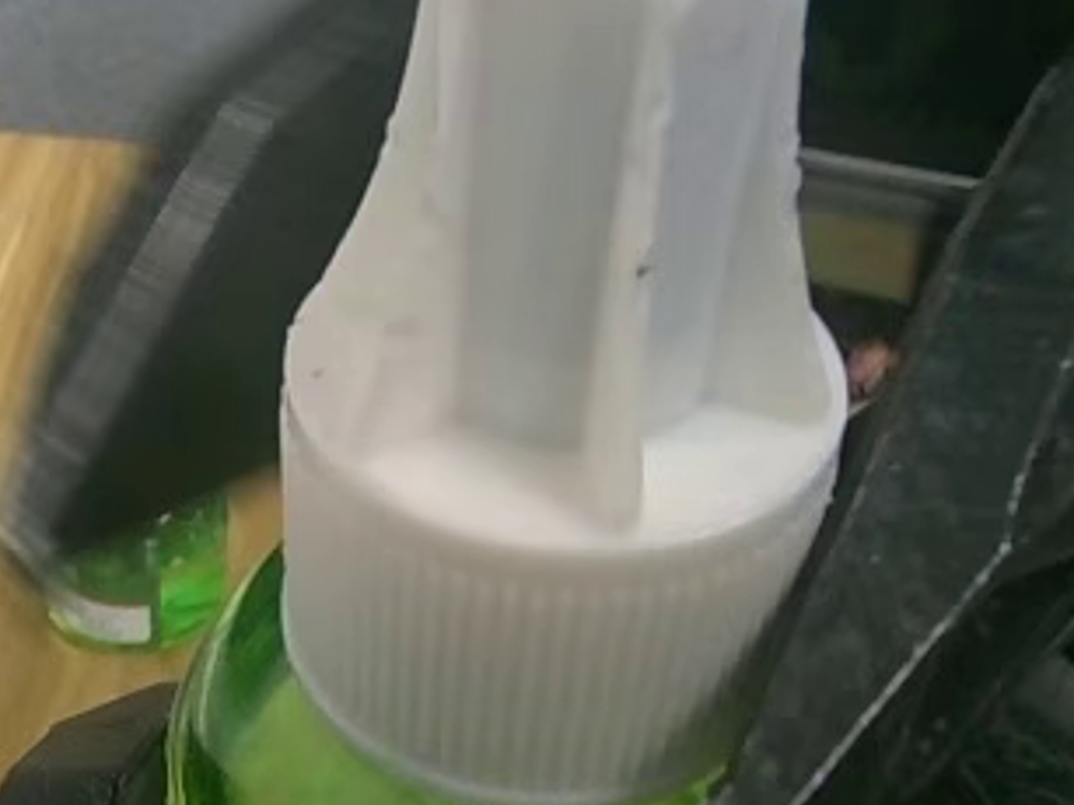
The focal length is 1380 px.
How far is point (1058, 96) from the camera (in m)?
0.080
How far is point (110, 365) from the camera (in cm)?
7.6
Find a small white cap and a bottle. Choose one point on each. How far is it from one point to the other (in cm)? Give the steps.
Small white cap: pixel (568, 376), depth ≈ 5.4 cm
Bottle: pixel (460, 712), depth ≈ 6.0 cm
Gap in the image plane ≈ 1.4 cm
Depth gap = 6.0 - 5.4 = 0.6 cm
Distance = √(gap in the image plane² + depth gap²) = √(1.4² + 0.6²) = 1.5 cm
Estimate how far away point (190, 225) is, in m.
0.079
